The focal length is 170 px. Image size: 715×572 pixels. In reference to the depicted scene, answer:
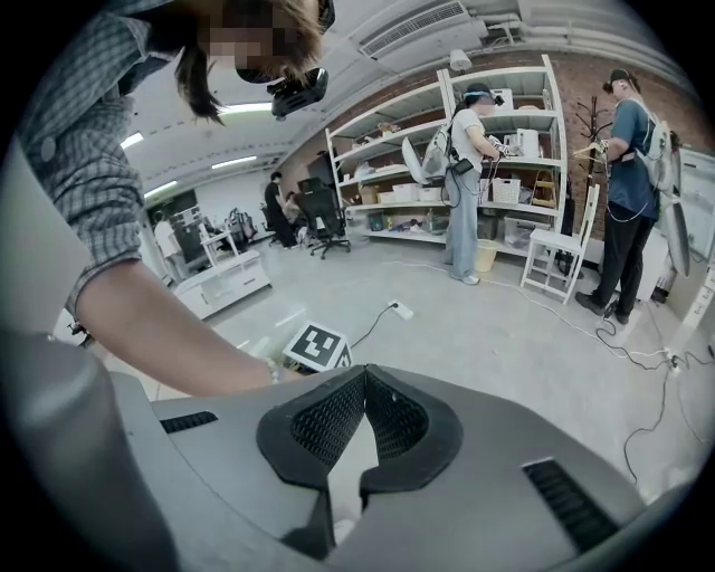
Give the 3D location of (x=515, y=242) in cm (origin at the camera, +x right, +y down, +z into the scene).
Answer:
(141.1, -41.4, 126.3)

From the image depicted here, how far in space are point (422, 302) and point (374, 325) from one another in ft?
1.299

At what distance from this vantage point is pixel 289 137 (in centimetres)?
348.9

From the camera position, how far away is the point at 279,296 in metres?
1.598

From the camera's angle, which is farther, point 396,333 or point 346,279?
point 346,279

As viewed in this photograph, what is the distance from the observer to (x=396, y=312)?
1.126 meters

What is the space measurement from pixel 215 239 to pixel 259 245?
8.531 feet

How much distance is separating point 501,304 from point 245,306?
88.96 inches

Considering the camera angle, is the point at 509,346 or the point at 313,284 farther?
the point at 313,284

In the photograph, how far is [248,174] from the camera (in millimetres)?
4440

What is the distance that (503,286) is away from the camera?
1.143 metres

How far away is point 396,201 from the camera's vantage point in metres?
1.935

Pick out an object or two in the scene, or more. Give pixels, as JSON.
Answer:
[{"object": "white chair", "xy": [559, 263]}, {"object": "shelves", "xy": [508, 134]}]

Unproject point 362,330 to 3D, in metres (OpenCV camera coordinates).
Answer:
(-0.023, 0.274, 1.041)

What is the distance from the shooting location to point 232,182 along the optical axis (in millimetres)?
4204

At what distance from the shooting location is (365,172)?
2.132 meters

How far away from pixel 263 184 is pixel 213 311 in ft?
18.416

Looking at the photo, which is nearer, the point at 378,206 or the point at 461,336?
the point at 461,336
